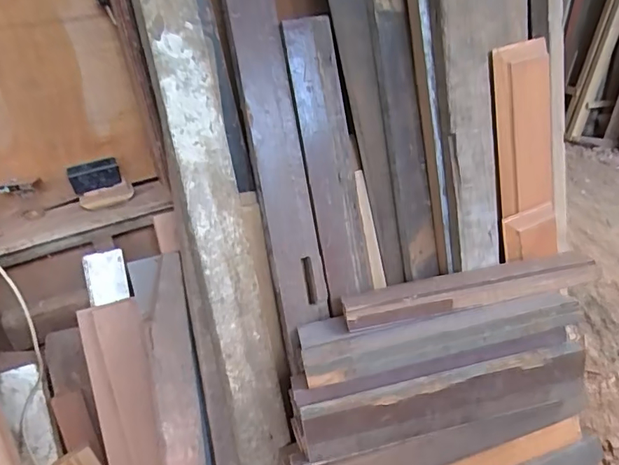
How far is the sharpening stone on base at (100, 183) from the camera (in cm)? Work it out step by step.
Edge pixels: (73, 191), (124, 178)
Physical span ≈ 15.1 cm
Span in the image = √((124 - 73)² + (191 - 178)²) = 53 px
Focal length ≈ 490 px
Depth = focal length · physical span / span in the image = 490 · 15.1 / 53 = 139.6 cm
